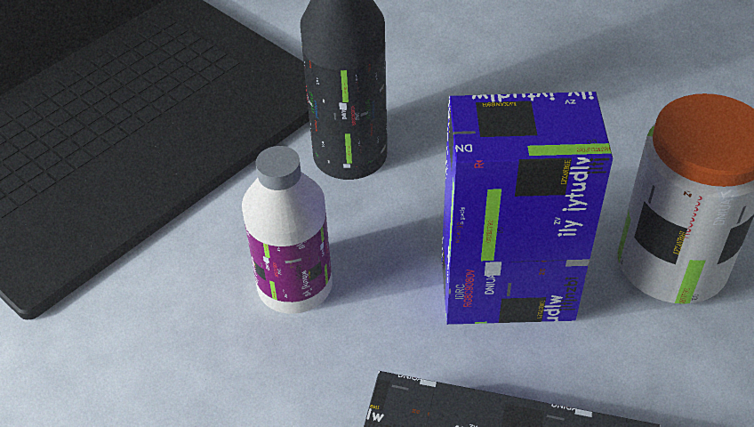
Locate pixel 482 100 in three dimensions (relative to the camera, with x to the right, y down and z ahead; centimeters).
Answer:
(6.9, -7.4, 63.5)

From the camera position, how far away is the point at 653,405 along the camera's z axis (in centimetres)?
68.2

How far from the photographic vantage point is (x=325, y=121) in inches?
30.99

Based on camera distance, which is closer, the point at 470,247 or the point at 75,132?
the point at 470,247

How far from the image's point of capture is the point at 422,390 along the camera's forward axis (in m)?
0.651

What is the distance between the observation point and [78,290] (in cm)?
76.0

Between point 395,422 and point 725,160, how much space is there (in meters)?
0.278

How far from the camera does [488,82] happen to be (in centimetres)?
91.3

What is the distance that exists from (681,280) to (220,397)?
34.8 centimetres

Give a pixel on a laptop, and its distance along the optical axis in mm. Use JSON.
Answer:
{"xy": [123, 128], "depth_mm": 863}

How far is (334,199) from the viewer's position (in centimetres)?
81.8

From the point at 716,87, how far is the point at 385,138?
322 mm

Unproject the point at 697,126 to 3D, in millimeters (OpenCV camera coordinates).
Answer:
(219, -59, 658)

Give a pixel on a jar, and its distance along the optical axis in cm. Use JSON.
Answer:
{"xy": [690, 199], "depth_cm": 65.1}

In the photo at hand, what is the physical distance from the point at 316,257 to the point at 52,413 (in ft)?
0.714

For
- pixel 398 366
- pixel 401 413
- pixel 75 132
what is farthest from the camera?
pixel 75 132

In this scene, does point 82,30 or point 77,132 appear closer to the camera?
point 77,132

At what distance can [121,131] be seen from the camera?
33.87 inches

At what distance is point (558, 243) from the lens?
2.165 feet
